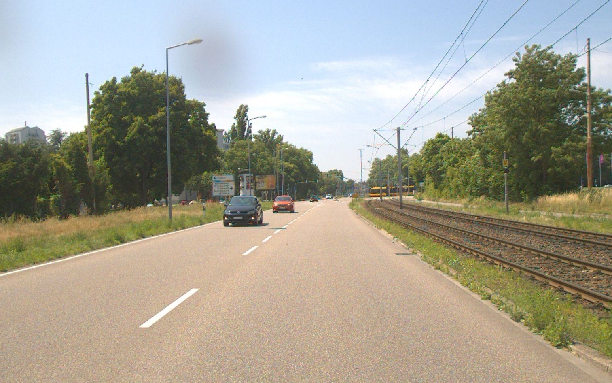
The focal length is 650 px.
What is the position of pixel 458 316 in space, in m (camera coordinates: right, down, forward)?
(1.96, 1.53, 8.35)

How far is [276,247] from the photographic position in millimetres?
19546

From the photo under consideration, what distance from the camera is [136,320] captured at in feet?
26.5

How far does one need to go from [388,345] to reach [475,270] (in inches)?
250

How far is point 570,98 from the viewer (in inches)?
1954

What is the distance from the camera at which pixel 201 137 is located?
244ft

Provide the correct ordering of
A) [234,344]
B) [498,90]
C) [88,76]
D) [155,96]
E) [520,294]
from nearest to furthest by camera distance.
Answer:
[234,344]
[520,294]
[88,76]
[498,90]
[155,96]

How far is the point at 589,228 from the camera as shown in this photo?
78.4 ft

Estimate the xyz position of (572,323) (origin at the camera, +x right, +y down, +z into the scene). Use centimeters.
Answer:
(315, 149, 762)

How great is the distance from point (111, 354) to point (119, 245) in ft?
50.3

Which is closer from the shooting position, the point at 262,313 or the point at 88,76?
the point at 262,313

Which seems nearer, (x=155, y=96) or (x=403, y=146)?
(x=403, y=146)

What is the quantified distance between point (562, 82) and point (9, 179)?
131 feet

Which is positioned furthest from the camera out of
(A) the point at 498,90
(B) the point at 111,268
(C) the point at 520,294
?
(A) the point at 498,90

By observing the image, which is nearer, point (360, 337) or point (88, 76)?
point (360, 337)

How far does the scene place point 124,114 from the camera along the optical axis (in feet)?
230

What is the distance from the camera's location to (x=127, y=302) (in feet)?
31.4

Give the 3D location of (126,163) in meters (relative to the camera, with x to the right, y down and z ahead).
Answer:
(-18.59, -2.74, 68.50)

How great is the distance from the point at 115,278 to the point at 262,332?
5.98m

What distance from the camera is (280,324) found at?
7841 mm

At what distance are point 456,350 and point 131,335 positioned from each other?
3515mm

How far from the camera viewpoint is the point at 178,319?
8.16 metres

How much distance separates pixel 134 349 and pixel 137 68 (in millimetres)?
71153
